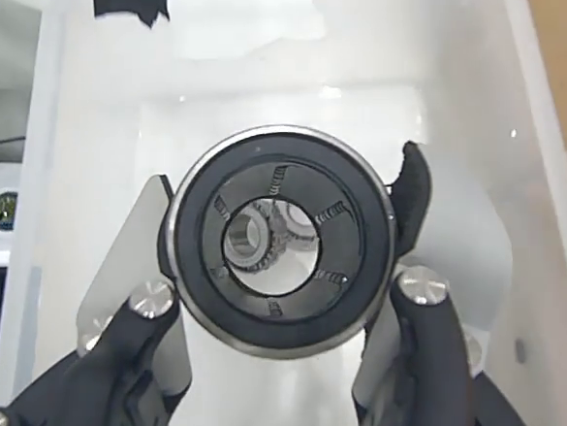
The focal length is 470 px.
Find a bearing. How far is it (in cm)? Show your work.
Pixel: (355, 243)
Endpoints: (207, 330), (356, 154)
Size in pixels = sqrt((356 - 207)^2 + (330 - 154)^2) = 231 px
Physical size ≈ 4.9 cm
Distance = focal length * physical size / size in pixels = 470 * 4.9 / 231 = 10.0 cm
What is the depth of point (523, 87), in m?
0.165
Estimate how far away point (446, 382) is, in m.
0.070
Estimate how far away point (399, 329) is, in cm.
8.1
